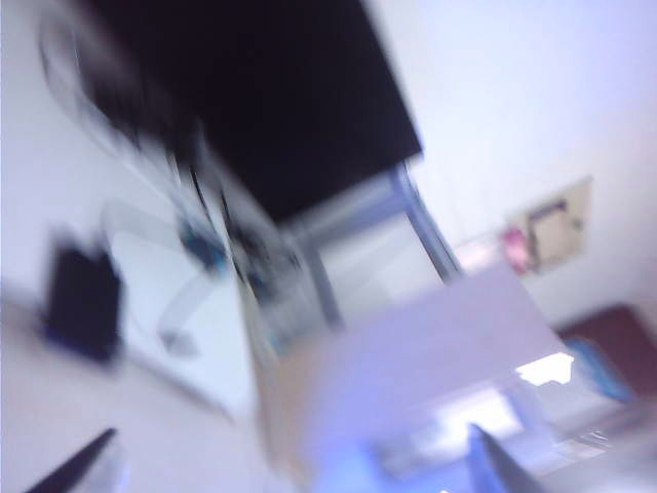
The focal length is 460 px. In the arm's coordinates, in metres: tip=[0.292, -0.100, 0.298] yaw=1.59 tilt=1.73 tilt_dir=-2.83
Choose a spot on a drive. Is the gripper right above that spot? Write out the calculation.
Drive: at (82, 304)
Going straight down, the gripper lands: left of the image
Offset right in the image ≈ -0.044 m (measured in the arm's xy plane; from this camera angle, the point appears right of the landing spot)
Offset up in the image ≈ 0.309 m
Image right, in the arm's axes = (cos(yaw), sin(yaw)) = (cos(1.59), sin(1.59)) = (-0.019, 1.000)
Image up, in the arm's axes = (-sin(yaw), cos(yaw)) = (-1.000, -0.019)
Move = offset right × image right + offset up × image up = -0.044 × (-0.019, 1.000) + 0.309 × (-1.000, -0.019) = (-0.308, -0.050) m
Goal = tip + move = (0.292, -0.100) + (-0.308, -0.050) = (-0.016, -0.150) m
Distance to move = √((-0.308)² + (-0.050)²) = 0.312 m
Lined up (within 0.02 m)? 0.312 ≥ 0.02, so no
